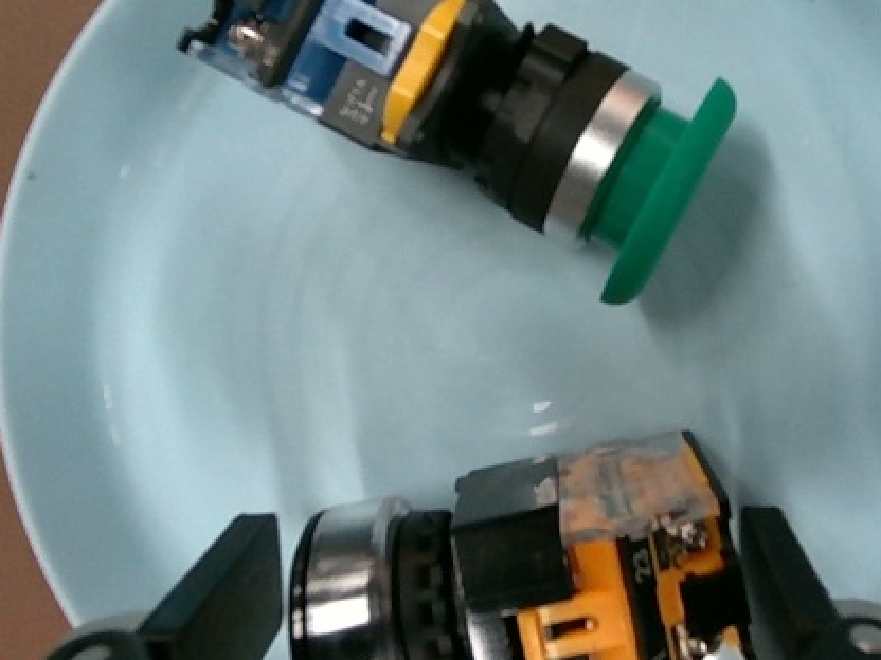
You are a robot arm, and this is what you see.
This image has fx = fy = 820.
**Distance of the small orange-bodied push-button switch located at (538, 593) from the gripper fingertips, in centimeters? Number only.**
4.8

